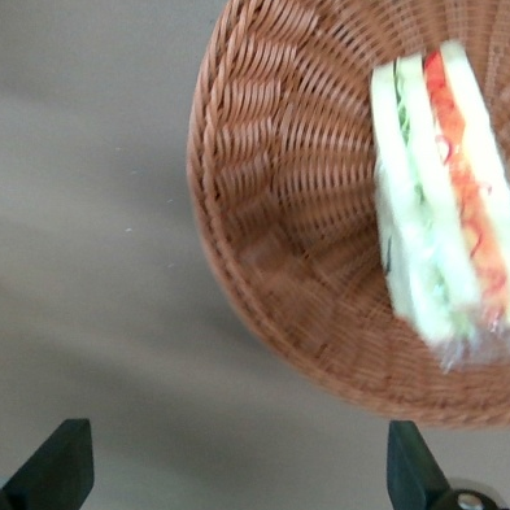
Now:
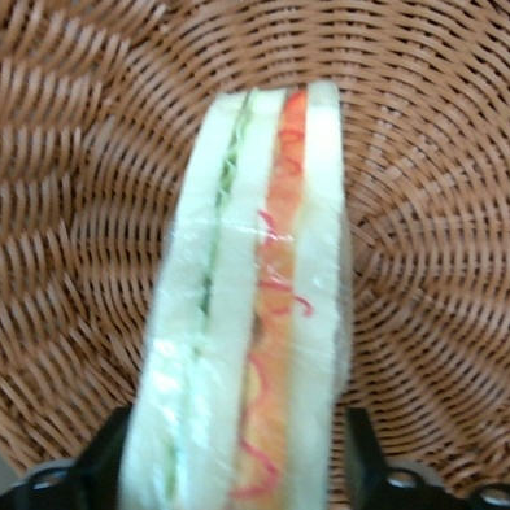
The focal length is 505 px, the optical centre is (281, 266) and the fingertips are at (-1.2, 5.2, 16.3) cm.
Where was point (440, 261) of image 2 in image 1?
out of view
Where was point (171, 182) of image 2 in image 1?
[344, 140]
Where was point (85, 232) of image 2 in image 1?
[283, 191]
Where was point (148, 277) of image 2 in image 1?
[337, 211]
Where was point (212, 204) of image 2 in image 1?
[401, 141]
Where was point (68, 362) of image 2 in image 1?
[293, 284]
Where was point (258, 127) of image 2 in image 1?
[412, 84]
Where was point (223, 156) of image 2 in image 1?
[397, 109]
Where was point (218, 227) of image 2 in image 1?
[411, 155]
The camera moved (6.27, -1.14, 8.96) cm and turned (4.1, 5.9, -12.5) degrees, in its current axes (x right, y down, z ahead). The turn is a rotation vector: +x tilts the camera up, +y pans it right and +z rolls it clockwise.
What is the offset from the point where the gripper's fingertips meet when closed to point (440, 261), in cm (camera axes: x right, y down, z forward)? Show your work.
In image 1: out of view, so can't triangulate
Depth by eye ≈ 20.6 cm
Right of the camera = (x − centre x) × depth / focal length = (440 − 281) × 20.6 / 505 = 6.5 cm
Down from the camera = (y − centre y) × depth / focal length = (261 − 266) × 20.6 / 505 = -0.2 cm
From the fingertips = (right, down, depth) − fingertips = (6.5, -0.2, 20.6) − (-1.2, 5.2, 16.3) = (7.7, -5.4, 4.3) cm
Would closing now pinch that exact spot? no
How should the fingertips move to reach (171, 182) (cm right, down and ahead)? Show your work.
In image 1: (344, 140)
Lens distortion: small
With the camera's turn undone = (344, 140) rotated by (-4.1, -5.9, 12.5) degrees = (313, 189)
Shift in x = 313 − 171 = 142 px
Pixels from centre = 313 − 281 = 32 px
Depth = (focal length × move right − pixels from centre × move ahead) / shift = (505 × 6.27 − 32 × 8.96) / 142 = (3166.35 − 286.72) / 142 = 2879.63 / 142 = 20.3 cm
Right of the camera = (x − centre x) × depth / focal length = (171 − 281) × 20.3 / 505 = -4.4 cm
Down from the camera = (y − centre y) × depth / focal length = (182 − 266) × 20.3 / 505 = -3.4 cm
From the fingertips = (right, down, depth) − fingertips = (-4.4, -3.4, 20.3) − (-1.2, 5.2, 16.3) = (-3.2, -8.6, 4.0) cm
Would closing now pinch that exact spot? no
